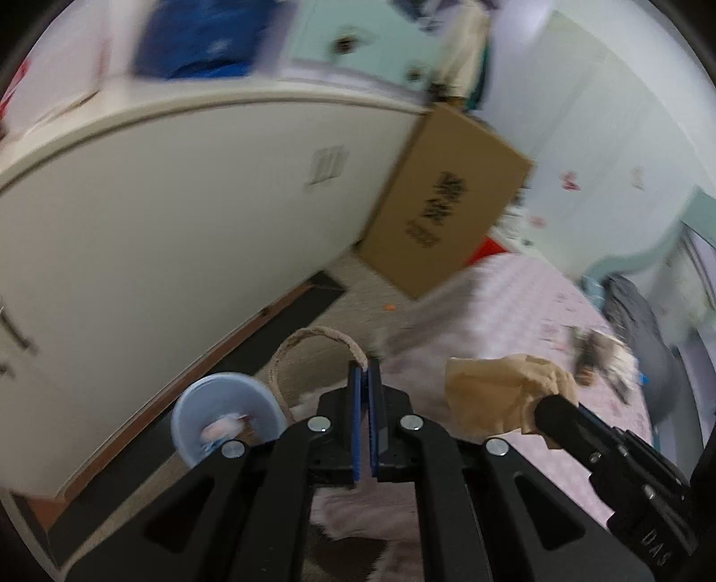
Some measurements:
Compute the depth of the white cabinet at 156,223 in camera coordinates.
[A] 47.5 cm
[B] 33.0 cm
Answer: B
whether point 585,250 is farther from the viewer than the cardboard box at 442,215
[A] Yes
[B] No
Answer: A
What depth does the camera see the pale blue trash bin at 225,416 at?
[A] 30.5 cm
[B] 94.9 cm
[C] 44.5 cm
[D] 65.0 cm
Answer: D
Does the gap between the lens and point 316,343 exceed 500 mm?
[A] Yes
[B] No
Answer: A
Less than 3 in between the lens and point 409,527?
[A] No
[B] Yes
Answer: A
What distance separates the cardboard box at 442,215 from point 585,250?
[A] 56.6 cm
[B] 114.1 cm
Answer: B
